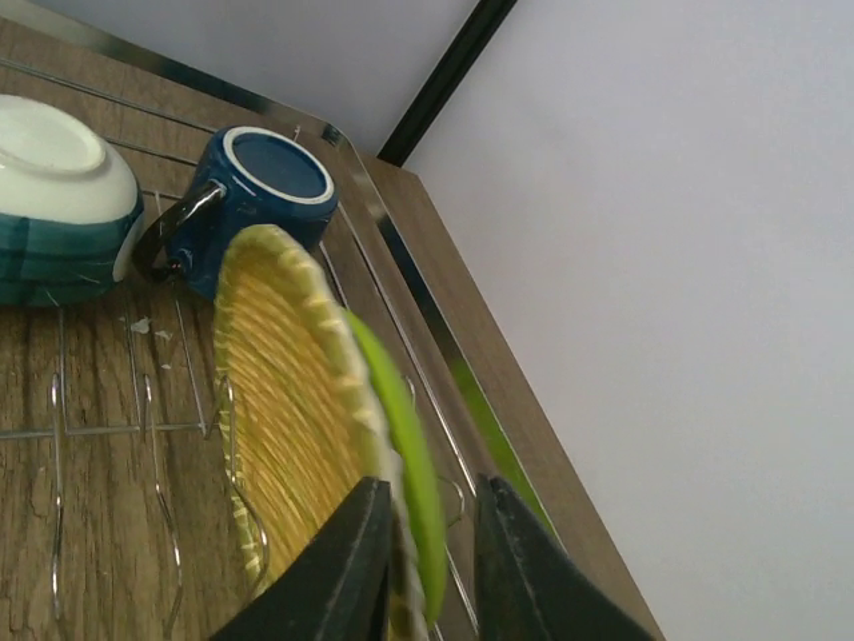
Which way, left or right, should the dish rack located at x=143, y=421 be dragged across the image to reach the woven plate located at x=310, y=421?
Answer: right
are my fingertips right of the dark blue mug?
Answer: yes
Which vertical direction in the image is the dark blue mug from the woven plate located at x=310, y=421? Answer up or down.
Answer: up
